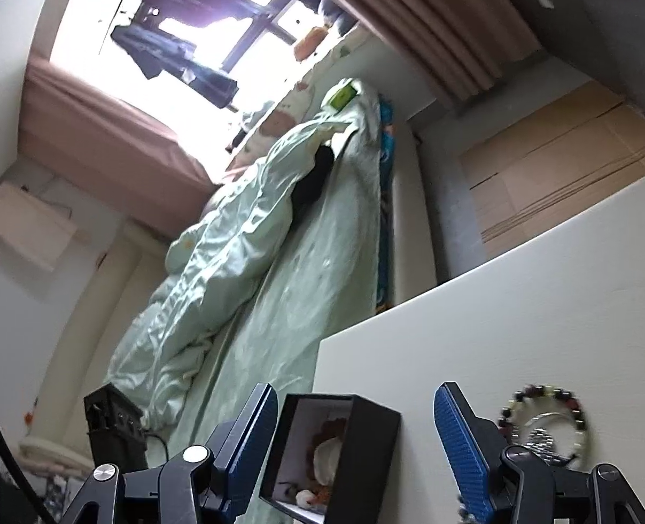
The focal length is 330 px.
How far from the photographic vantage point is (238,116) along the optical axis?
2.450m

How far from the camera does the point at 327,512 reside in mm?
184

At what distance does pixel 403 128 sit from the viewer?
1.356 m

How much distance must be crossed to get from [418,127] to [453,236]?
840 millimetres

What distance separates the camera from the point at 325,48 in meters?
1.547

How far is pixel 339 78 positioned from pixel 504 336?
1.573 metres

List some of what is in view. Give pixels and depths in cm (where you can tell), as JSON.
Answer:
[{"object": "box", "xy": [357, 472], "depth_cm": 21.2}, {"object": "beaded bracelet", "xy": [546, 419]}]

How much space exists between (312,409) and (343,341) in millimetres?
97

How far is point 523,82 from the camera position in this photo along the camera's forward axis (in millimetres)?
1100

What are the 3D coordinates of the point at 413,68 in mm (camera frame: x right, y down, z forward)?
(374, -871, 1243)

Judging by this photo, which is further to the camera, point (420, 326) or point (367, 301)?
point (367, 301)

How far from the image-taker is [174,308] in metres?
1.132

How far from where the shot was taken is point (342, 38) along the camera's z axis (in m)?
1.309

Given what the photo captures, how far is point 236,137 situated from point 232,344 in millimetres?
1926

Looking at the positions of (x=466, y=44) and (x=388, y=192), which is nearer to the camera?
(x=388, y=192)

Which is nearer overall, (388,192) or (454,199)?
(388,192)

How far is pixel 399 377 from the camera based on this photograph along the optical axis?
284 millimetres

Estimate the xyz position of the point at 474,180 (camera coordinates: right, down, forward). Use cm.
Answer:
(52.4, -30.1, 104.9)
